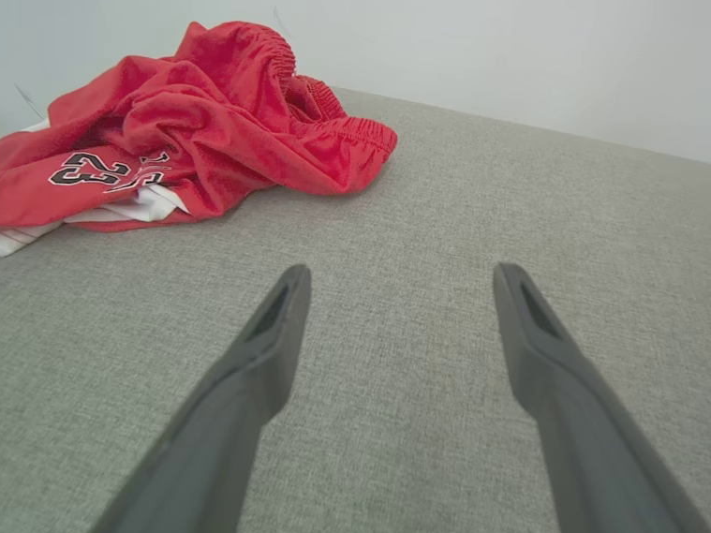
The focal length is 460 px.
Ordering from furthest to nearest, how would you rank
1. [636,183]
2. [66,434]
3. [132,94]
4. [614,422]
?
[636,183]
[132,94]
[66,434]
[614,422]

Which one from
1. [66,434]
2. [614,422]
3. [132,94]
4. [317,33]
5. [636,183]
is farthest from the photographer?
[317,33]

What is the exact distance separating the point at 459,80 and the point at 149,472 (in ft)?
1.980

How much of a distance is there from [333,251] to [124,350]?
106 millimetres

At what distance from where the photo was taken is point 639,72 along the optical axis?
51.2 cm

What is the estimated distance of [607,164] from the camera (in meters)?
0.352

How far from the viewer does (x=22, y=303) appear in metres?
0.218

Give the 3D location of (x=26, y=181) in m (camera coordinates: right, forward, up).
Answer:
(-0.171, 0.247, 0.045)

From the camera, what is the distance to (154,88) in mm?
254

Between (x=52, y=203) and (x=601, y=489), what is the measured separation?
0.870 ft

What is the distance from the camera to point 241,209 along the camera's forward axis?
0.880ft

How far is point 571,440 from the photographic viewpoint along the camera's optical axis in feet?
0.219

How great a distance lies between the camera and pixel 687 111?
0.519 metres

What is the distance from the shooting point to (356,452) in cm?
16.9

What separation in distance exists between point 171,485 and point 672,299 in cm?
25.2

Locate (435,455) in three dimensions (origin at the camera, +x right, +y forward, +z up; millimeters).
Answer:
(30, 168, -71)

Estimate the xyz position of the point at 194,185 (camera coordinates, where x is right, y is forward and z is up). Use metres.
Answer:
(-0.086, 0.251, 0.044)

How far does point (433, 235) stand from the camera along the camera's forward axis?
255mm

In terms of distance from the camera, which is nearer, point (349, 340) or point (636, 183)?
point (349, 340)

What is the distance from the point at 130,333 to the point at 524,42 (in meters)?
0.539

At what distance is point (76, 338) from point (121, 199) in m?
0.082

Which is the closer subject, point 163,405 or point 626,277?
point 163,405

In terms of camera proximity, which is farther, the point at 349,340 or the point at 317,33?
the point at 317,33
